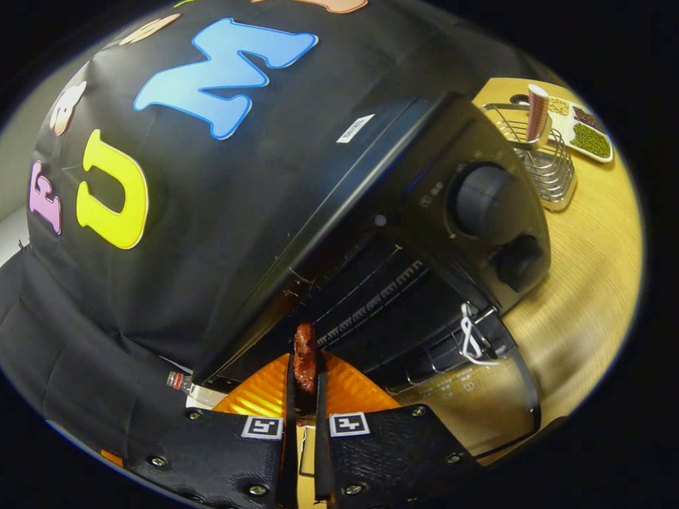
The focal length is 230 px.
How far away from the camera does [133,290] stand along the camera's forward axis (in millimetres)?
459

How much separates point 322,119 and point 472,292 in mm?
380

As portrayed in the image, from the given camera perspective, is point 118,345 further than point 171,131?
Yes

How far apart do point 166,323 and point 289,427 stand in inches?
29.14

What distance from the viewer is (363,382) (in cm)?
9.3

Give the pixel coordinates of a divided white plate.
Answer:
[589,134]

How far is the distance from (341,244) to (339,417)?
0.075 meters

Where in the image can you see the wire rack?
(384, 297)

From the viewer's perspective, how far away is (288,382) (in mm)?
91

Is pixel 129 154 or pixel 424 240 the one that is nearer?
pixel 424 240

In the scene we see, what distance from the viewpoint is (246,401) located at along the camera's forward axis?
7.0 centimetres

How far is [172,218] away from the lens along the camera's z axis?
1.276ft

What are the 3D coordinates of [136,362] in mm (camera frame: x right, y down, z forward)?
(-764, 485, 511)

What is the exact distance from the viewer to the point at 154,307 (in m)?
0.501

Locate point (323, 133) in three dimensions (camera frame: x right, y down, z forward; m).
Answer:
(-0.019, -0.244, 0.353)

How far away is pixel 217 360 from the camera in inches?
5.27

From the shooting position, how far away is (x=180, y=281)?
471 millimetres

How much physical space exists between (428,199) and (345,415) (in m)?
0.098

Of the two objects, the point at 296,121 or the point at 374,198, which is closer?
the point at 374,198

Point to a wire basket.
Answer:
[543, 159]
